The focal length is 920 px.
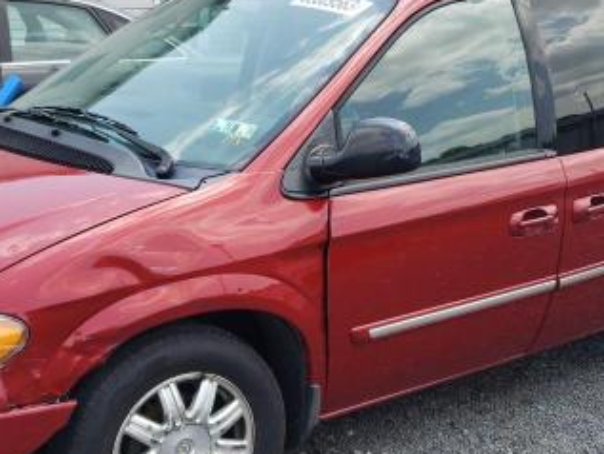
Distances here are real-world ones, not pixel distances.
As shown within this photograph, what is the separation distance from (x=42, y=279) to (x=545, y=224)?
6.36 feet

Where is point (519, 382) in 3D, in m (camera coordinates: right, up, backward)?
(1.01, -0.72, -4.27)

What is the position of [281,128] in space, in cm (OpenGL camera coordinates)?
(-7, 31, -297)

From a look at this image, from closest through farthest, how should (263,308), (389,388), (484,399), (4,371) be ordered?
(4,371)
(263,308)
(389,388)
(484,399)

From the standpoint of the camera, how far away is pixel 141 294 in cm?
258

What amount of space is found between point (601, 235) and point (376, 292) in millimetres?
1170

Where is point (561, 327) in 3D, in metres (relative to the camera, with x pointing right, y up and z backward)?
(1.08, -0.42, -3.83)

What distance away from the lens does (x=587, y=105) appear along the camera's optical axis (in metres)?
3.71

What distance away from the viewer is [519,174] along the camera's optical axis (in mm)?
3426

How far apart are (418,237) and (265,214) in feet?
1.99

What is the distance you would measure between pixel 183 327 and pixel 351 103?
0.94 m

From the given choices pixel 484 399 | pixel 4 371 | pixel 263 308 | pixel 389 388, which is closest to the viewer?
pixel 4 371

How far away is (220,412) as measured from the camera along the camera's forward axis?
2.80 meters

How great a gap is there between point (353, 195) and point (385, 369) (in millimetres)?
659

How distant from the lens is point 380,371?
3.23 m

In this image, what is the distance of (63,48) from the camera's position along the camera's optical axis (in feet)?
23.7

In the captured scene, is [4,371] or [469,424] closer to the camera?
[4,371]

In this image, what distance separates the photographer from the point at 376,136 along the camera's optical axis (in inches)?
111

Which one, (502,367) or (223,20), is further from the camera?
(502,367)

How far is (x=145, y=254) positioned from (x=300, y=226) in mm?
526

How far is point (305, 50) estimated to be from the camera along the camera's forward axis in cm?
324

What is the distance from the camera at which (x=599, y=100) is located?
3.76m
